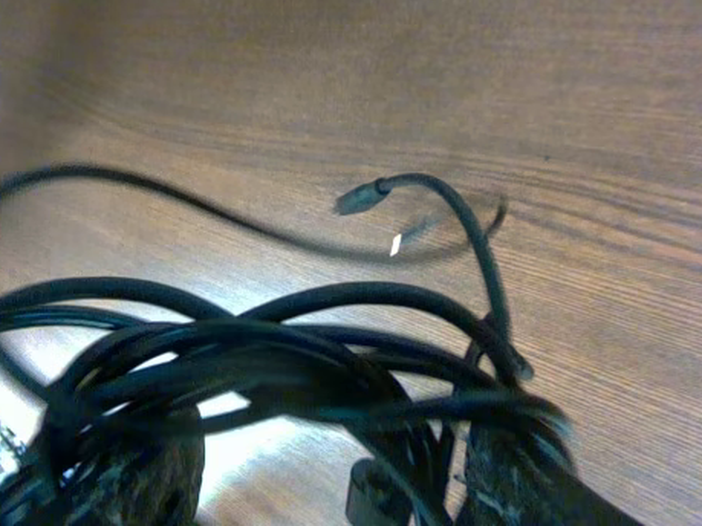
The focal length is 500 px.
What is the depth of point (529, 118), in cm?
28.7
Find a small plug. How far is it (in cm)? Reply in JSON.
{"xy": [366, 196], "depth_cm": 34.4}
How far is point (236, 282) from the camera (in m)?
0.408
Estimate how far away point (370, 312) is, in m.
0.338
